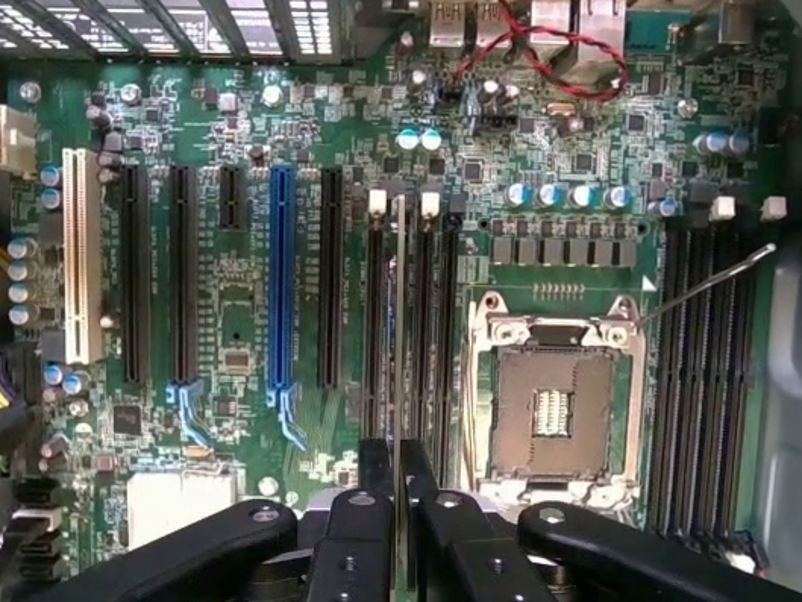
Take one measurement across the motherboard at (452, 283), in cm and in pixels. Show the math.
Actual span: about 29.8 cm
Edge pixels: (11, 314), (729, 265)
Span in the image = sqrt((729 - 11)^2 + (314 - 265)^2) = 720 px
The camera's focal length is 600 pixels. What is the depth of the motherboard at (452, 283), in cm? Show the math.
Distance from the camera = focal length * actual span / span in the image = 600 * 29.8 / 720 = 24.8 cm
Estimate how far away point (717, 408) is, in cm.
25.1
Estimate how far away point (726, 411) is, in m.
0.252
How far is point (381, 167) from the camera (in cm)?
24.7
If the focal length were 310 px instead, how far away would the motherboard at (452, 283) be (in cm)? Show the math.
Distance from the camera = focal length * actual span / span in the image = 310 * 29.8 / 720 = 12.8 cm
